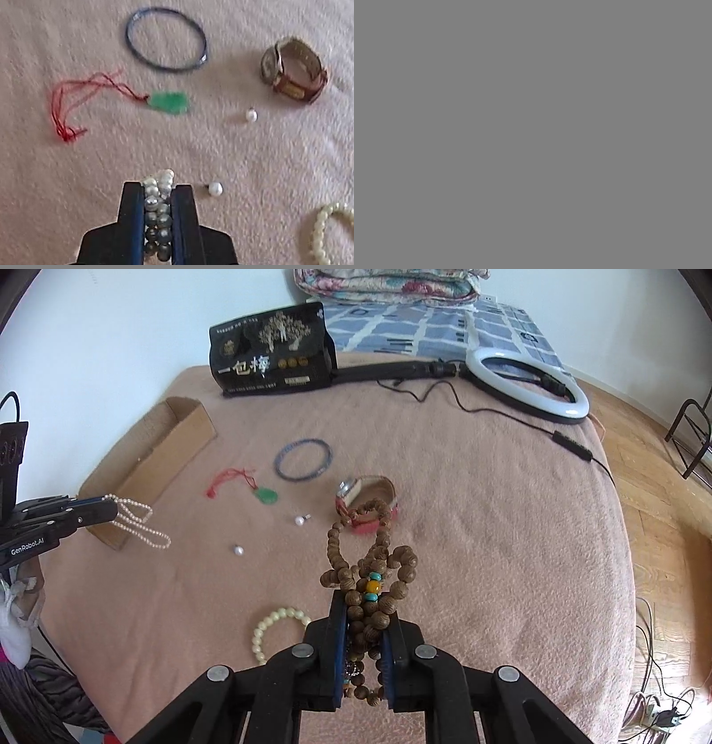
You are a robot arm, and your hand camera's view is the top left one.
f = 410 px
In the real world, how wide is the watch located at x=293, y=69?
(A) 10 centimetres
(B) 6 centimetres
B
